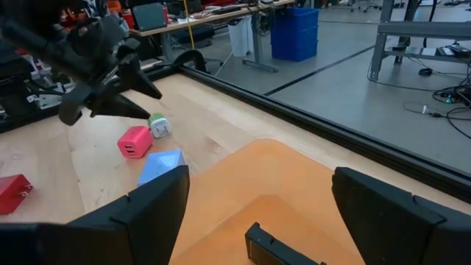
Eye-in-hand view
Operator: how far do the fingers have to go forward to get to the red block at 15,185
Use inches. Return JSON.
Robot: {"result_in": 6.4}
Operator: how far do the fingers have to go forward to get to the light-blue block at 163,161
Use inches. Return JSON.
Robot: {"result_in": 6.6}
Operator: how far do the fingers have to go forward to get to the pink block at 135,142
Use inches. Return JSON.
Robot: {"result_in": 8.5}
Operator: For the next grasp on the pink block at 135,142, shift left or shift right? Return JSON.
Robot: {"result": "left"}
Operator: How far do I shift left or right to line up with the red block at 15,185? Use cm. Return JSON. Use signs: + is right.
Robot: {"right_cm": -29.4}
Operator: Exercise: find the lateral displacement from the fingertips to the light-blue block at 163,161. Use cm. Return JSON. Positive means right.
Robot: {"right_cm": -10.3}
